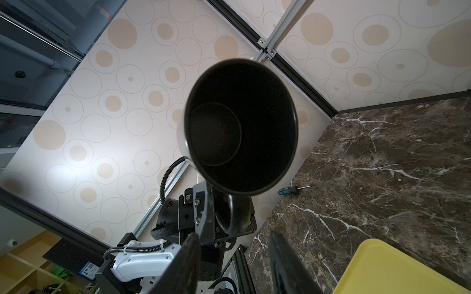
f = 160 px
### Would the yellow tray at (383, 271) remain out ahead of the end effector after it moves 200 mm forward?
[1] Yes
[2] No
[2]

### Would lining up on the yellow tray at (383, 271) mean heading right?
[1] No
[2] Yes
[2]

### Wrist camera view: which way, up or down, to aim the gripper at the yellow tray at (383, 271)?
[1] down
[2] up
[1]

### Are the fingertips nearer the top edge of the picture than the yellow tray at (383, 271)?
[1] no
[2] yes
[2]

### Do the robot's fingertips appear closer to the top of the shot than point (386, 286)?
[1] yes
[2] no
[1]

